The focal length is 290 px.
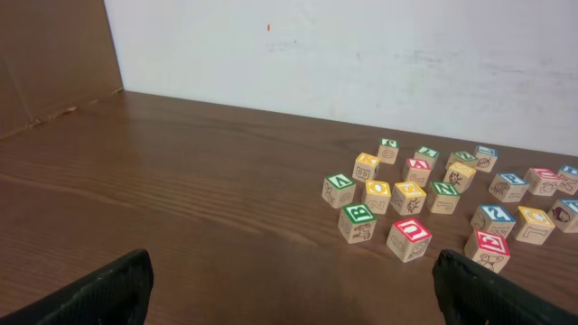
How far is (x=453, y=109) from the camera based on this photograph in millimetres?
561

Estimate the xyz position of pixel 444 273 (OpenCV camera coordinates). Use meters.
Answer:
(0.047, 0.034, 0.090)

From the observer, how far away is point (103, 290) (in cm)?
7.2

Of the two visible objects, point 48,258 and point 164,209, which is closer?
point 48,258

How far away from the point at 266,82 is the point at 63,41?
0.38 meters

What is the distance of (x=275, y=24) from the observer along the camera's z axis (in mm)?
553

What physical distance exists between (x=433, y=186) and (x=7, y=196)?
0.53 m

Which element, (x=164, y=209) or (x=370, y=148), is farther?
(x=370, y=148)

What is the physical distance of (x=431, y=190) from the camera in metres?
0.38

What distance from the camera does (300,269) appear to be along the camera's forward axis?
292 mm

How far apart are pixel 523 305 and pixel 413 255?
0.27 metres

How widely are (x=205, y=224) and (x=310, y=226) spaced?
12.1 centimetres

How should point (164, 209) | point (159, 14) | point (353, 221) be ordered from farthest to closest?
1. point (159, 14)
2. point (164, 209)
3. point (353, 221)

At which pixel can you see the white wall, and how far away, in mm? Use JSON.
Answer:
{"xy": [361, 54], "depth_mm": 547}

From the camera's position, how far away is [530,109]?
20.99 inches

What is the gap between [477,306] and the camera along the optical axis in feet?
0.24

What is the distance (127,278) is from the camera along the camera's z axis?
0.268 ft

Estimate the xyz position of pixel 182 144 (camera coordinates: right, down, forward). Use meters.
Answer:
(-0.180, -0.030, 0.488)
